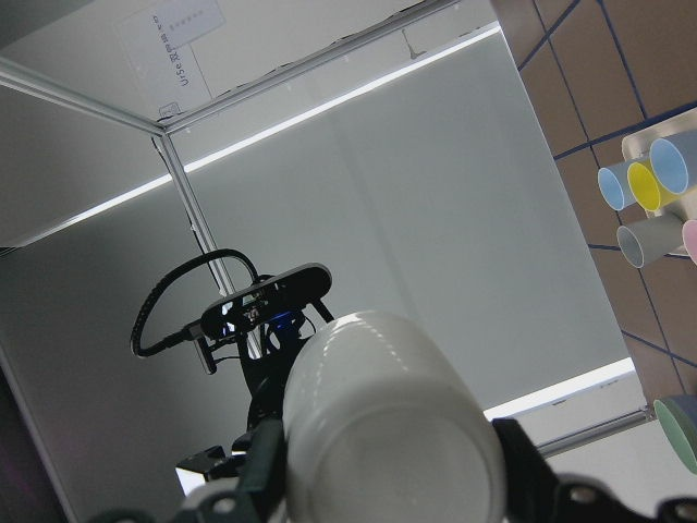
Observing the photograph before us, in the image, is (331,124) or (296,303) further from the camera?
(331,124)

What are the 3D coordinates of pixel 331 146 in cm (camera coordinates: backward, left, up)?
(-242.0, 9.2, 54.9)

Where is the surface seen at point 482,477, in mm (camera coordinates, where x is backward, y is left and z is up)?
(-129, -34, -55)

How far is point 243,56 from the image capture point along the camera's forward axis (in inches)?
96.21

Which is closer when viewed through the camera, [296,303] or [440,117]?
[296,303]

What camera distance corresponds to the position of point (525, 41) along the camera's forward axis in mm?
1146

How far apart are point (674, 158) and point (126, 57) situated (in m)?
2.537

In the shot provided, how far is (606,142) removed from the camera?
0.966m

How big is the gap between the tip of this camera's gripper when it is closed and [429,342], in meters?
0.035

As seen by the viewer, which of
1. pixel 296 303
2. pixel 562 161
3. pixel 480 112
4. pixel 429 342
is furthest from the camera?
pixel 480 112

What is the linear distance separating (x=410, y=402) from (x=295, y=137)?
240.5 cm

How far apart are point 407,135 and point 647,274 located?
153.2 cm

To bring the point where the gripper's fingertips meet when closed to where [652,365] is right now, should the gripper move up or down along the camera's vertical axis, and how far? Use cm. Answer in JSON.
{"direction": "down", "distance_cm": 18.6}

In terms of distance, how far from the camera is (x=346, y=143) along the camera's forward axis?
241.2 cm

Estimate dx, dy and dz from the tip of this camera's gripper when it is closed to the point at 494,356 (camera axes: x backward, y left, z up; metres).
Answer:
(-2.273, -0.680, -0.400)

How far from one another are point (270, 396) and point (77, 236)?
2.611m

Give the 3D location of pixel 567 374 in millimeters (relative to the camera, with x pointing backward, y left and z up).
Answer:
(-2408, -1032, -536)

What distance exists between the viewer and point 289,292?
1.066 ft

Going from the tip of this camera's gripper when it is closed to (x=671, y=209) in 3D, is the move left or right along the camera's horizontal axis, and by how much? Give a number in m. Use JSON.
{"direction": "right", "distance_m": 0.522}

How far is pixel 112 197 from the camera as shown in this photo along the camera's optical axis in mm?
2497

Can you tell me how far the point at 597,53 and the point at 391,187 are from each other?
61.46 inches

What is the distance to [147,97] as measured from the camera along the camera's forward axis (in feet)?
8.204

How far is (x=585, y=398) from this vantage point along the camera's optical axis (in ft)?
7.796

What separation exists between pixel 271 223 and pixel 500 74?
1.274m

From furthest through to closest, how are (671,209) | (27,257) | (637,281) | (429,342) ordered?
(27,257)
(637,281)
(671,209)
(429,342)

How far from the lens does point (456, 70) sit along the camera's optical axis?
7.648 ft

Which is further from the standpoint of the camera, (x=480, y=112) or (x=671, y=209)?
(x=480, y=112)
